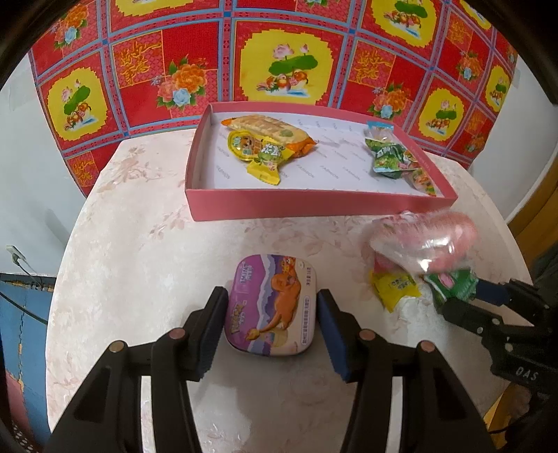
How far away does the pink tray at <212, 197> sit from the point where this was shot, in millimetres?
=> ~137 millimetres
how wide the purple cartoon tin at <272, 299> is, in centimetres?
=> ~4.6 centimetres
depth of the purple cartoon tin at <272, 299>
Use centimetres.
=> ~10.9 centimetres
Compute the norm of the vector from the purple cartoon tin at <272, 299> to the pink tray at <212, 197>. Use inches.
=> ~3.0 inches
